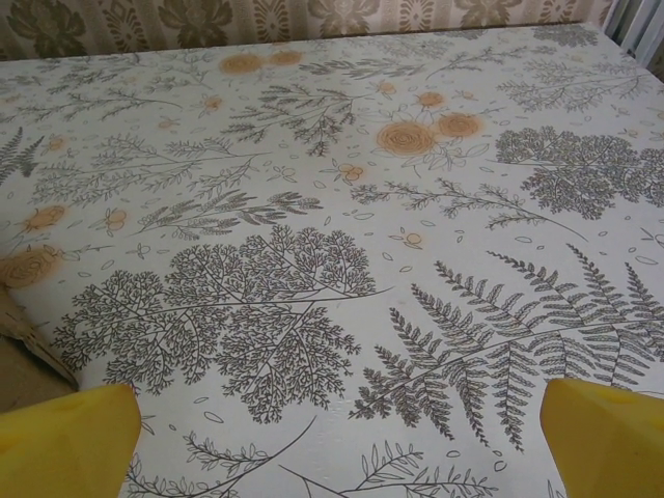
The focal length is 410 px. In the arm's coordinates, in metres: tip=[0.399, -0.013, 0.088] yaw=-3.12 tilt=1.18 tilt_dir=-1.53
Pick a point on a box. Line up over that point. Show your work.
Box: at (19, 358)
Going straight down, the gripper lands at: (347, 481)
Error right in the picture ≈ -0.117 m
Error up in the picture ≈ 0.034 m
Picture right, in the arm's axes = (cos(yaw), sin(yaw)) = (cos(-3.12), sin(-3.12)) = (-1.000, -0.022)
Picture up, in the arm's axes = (-sin(yaw), cos(yaw)) = (0.022, -1.000)
Move = error right × picture right + error up × picture up = -0.117 × (-1.000, -0.022) + 0.034 × (0.022, -1.000) = (0.118, -0.031) m
Target = tip + move = (0.399, -0.013) + (0.118, -0.031) = (0.517, -0.044) m
Distance to move = √(0.118² + (-0.031)²) = 0.122 m
Lined up before the move (within 0.02 m)? 0.122 ≥ 0.02, so no
